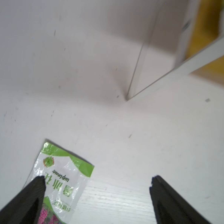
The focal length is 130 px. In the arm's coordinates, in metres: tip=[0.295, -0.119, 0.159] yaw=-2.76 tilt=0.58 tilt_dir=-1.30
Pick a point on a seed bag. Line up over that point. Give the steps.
Seed bag: at (63, 172)
Going straight down, the gripper lands at: (92, 146)
Gap right in the picture: about -0.054 m
Gap up in the picture: about -0.043 m
Picture right, in the arm's axes = (cos(yaw), sin(yaw)) = (cos(-2.76), sin(-2.76)) = (-0.928, -0.372)
Picture up, in the arm's axes = (-sin(yaw), cos(yaw)) = (0.372, -0.928)
Move = gap right * picture right + gap up * picture up = -0.054 * (-0.928, -0.372) + (-0.043) * (0.372, -0.928) = (0.034, 0.060) m
Goal = tip + move = (0.295, -0.119) + (0.034, 0.060) = (0.329, -0.059) m
Length of the move = sqrt(0.034^2 + 0.060^2) = 0.069 m
Already lined up (within 0.02 m)? 0.069 >= 0.02, so no
